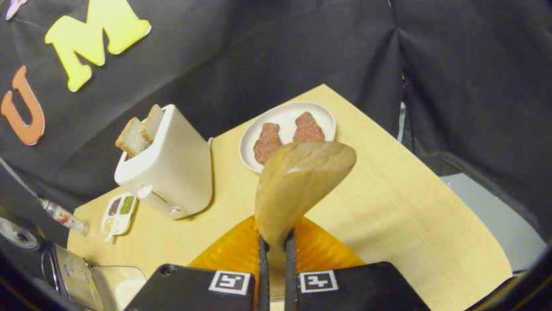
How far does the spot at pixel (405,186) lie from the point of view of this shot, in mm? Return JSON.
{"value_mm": 270}

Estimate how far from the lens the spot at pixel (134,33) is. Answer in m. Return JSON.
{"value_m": 0.409}

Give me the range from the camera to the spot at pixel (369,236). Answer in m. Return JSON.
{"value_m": 0.246}

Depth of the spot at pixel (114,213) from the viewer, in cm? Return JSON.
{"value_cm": 46.8}

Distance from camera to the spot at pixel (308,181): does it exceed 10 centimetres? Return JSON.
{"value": false}

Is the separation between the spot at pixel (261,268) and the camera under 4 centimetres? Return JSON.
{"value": false}

